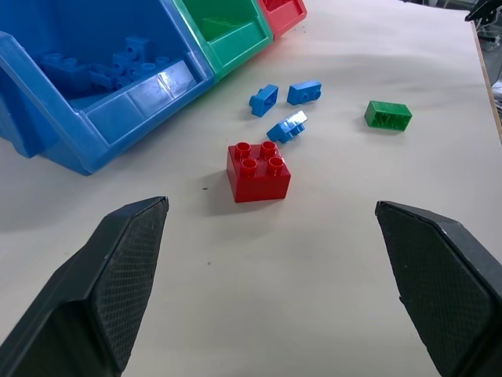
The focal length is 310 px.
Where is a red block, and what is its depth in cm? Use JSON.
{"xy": [258, 169], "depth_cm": 17.9}
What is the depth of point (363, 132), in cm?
25.0
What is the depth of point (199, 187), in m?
0.188
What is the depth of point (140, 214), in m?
0.080
